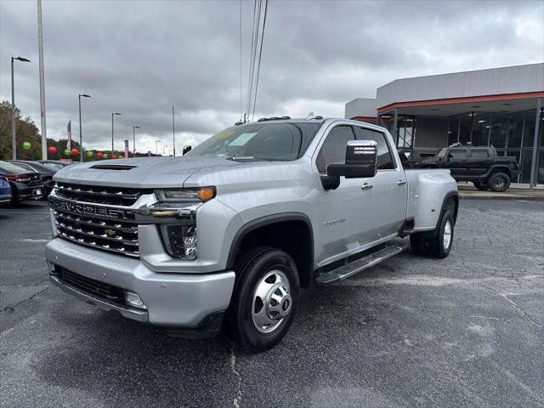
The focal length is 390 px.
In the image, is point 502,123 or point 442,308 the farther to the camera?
point 502,123

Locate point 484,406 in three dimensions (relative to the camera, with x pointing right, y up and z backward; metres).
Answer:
(1.33, -1.27, -2.46)

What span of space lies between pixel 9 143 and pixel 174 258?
2286 inches

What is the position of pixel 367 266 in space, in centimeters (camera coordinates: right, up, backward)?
(98, -64, -404)

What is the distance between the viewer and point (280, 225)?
10.4 ft

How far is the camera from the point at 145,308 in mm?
2506

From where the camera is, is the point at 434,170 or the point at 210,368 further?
the point at 434,170

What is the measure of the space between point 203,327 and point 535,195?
18155 mm

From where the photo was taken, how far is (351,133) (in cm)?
434

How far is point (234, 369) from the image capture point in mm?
2854

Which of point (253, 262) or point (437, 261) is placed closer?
point (253, 262)

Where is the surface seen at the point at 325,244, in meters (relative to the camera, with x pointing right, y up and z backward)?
(0.49, -0.37, -3.56)

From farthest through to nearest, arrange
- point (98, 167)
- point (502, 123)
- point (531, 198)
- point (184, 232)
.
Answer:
1. point (502, 123)
2. point (531, 198)
3. point (98, 167)
4. point (184, 232)

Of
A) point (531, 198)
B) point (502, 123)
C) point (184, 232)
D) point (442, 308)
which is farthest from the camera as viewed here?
point (502, 123)

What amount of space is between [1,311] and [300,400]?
312 cm

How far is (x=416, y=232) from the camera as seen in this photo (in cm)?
561

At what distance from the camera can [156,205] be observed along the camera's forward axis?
2.46m

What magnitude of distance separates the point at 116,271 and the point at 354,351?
6.25 ft

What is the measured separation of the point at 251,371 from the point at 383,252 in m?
2.48

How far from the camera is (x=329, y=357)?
3.04 m

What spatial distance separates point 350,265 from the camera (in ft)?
13.1

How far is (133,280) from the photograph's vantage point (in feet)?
8.04

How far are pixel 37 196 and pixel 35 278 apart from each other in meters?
8.10
